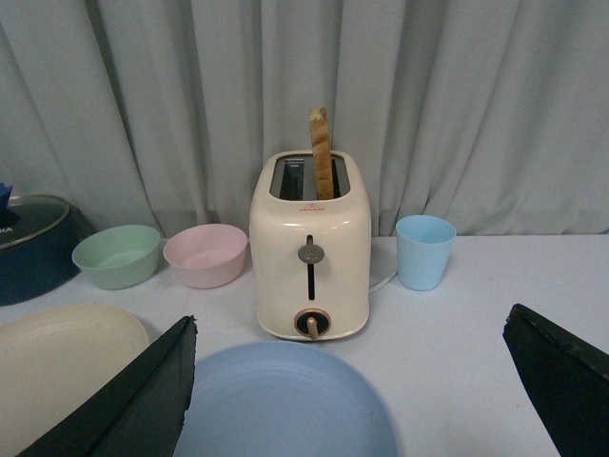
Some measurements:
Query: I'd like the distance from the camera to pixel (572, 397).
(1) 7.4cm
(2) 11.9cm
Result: (1) 7.4cm
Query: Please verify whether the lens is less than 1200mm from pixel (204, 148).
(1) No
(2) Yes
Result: (2) Yes
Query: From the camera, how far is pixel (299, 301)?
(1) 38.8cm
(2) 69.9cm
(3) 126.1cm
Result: (1) 38.8cm
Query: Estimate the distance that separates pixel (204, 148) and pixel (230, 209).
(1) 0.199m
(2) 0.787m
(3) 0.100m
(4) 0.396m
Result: (3) 0.100m
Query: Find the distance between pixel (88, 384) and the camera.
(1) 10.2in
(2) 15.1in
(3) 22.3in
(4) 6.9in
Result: (2) 15.1in
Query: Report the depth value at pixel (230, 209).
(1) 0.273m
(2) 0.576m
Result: (2) 0.576m
